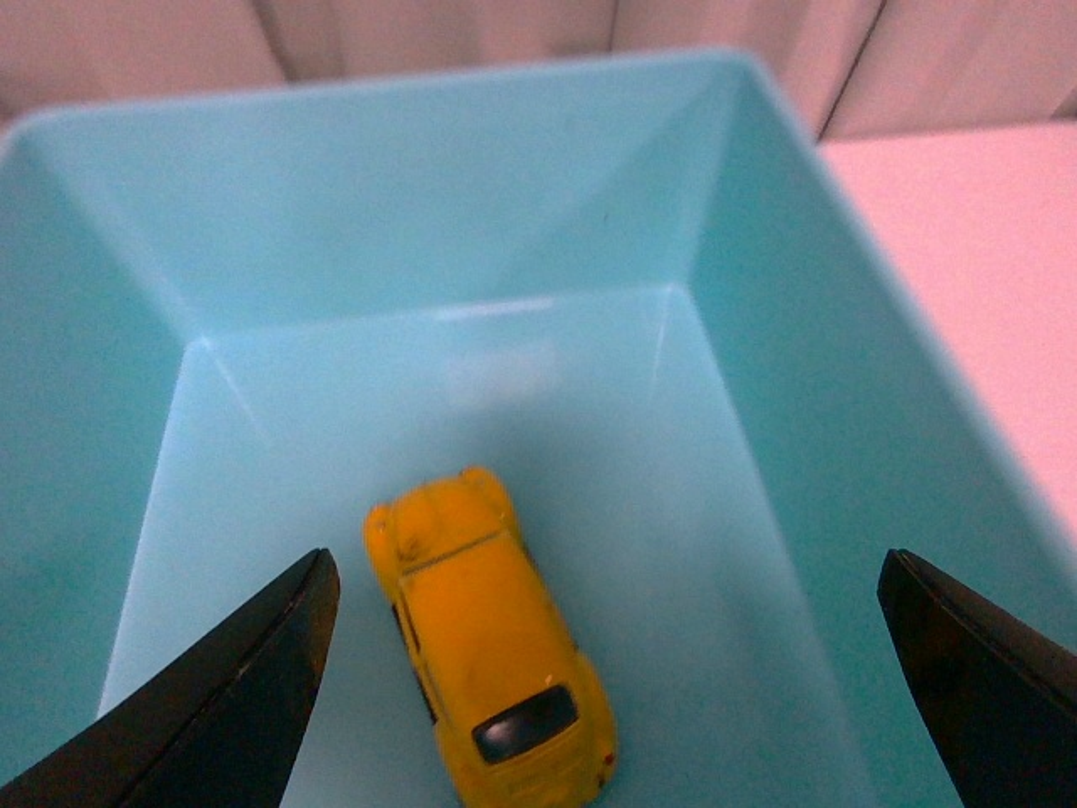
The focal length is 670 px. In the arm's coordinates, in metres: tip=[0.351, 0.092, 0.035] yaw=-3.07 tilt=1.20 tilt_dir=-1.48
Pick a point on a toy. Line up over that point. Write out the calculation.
Toy: pixel (490, 640)
Going straight down, the gripper lands at: (581, 709)
Offset right in the picture ≈ -0.023 m
Offset up in the picture ≈ 0.016 m
Picture right, in the arm's axes = (cos(yaw), sin(yaw)) = (cos(-3.07), sin(-3.07)) = (-0.997, -0.072)
Picture up, in the arm's axes = (-sin(yaw), cos(yaw)) = (0.072, -0.997)
Move = offset right · picture right + offset up · picture up = -0.023 · (-0.997, -0.072) + 0.016 · (0.072, -0.997) = (0.024, -0.014) m
Target = tip + move = (0.351, 0.092) + (0.024, -0.014) = (0.375, 0.078) m
Length of the move = √(0.024² + (-0.014)²) = 0.028 m
Lined up already (within 0.02 m)? 0.028 ≥ 0.02, so no
